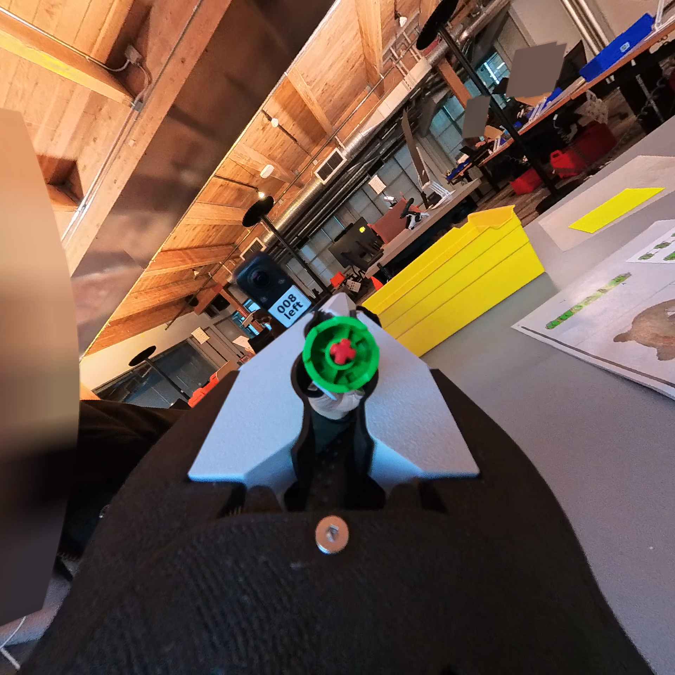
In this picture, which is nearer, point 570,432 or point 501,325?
point 570,432

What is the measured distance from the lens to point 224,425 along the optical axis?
7.5 cm

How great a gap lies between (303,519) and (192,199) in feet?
14.019

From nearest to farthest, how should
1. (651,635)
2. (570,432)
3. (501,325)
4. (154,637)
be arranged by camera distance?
(154,637) < (651,635) < (570,432) < (501,325)

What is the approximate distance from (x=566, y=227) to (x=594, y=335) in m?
0.304

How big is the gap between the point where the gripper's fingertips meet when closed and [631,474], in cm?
18.3

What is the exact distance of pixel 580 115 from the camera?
2945 millimetres

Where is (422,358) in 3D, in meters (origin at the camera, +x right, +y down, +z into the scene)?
(0.135, 0.033, 0.449)

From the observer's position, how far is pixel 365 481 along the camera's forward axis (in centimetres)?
30.1

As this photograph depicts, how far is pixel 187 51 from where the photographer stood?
2.299m

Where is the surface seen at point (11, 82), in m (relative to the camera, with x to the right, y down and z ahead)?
(-2.307, -1.802, 2.001)

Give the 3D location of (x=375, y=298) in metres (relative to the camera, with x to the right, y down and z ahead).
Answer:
(0.084, -0.087, 0.626)

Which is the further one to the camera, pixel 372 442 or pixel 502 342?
pixel 502 342

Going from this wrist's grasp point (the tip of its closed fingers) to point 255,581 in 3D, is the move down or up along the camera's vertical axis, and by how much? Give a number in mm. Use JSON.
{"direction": "down", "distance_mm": 52}

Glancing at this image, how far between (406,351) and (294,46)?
395.9cm

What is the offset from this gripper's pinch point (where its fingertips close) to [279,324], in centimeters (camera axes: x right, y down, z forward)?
(-6.2, -0.1, 15.8)

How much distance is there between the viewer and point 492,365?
0.313 m

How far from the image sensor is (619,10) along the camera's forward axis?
429.8 centimetres

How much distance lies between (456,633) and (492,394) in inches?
10.73

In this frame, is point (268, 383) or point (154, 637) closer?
point (154, 637)

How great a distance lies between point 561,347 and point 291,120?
595.6 centimetres

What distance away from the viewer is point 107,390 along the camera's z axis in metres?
4.966

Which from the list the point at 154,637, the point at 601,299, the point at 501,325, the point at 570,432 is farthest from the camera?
the point at 501,325

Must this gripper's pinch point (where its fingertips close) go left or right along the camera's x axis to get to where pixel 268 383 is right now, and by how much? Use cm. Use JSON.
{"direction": "left", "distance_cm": 2.0}

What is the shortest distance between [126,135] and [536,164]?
3744 mm

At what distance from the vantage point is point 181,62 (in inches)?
91.88

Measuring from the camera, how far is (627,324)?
0.228m
